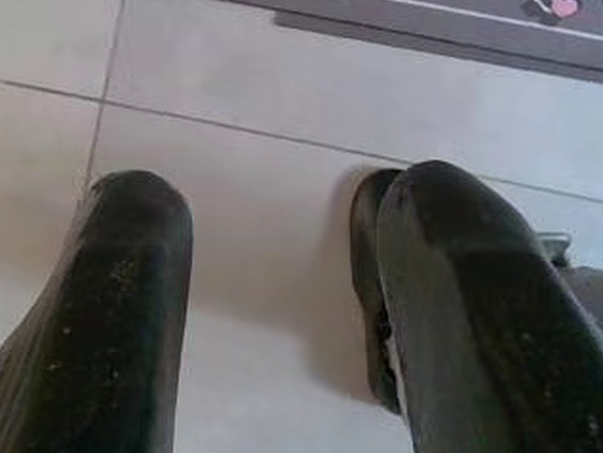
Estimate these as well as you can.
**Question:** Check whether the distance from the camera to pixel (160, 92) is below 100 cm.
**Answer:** Yes

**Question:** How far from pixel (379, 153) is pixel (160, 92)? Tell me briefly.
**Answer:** The segment joining pixel (160, 92) and pixel (379, 153) has a length of 18.1 cm.

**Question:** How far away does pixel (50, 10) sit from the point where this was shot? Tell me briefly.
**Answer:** From the lens, pixel (50, 10) is about 59.5 cm away.

